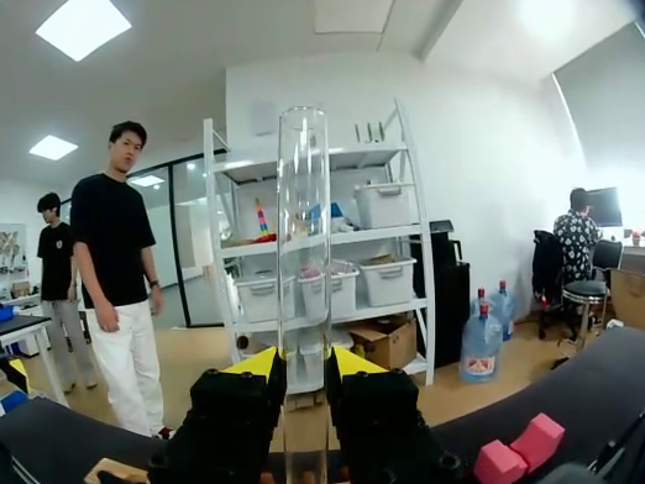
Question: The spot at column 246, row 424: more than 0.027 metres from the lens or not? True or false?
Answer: true

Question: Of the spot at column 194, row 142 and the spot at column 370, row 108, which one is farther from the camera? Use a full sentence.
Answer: Seen from the camera, of the spot at column 370, row 108 and the spot at column 194, row 142 the further one is the spot at column 194, row 142.

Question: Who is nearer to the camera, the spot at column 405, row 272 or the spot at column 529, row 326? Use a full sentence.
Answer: For the spot at column 405, row 272 versus the spot at column 529, row 326, closer to the camera is the spot at column 405, row 272.

